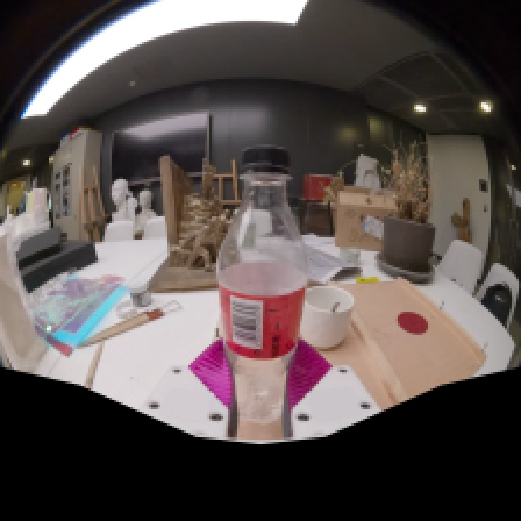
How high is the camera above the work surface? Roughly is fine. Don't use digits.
Twenty-six centimetres
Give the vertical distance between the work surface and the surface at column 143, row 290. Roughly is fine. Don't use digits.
Four centimetres
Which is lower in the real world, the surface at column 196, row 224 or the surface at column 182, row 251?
The surface at column 182, row 251
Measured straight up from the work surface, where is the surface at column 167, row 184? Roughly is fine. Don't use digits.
Twenty-nine centimetres
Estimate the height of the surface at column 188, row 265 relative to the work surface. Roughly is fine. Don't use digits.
Four centimetres
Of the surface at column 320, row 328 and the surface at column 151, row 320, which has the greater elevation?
The surface at column 320, row 328
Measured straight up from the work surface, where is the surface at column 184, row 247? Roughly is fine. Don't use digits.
Nine centimetres
